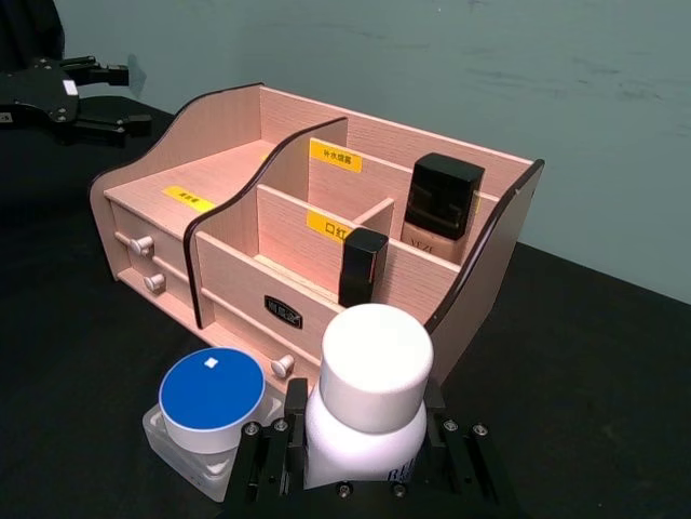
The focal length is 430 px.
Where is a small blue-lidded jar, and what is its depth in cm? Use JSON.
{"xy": [212, 391], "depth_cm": 21.9}
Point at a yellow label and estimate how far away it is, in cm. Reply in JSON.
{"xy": [335, 156], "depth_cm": 32.8}
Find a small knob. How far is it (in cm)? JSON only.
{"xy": [282, 367], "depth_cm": 27.3}
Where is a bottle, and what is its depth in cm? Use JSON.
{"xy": [365, 415], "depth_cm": 12.1}
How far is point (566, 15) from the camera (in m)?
0.372
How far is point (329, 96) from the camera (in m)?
0.550
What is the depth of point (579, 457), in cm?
26.2
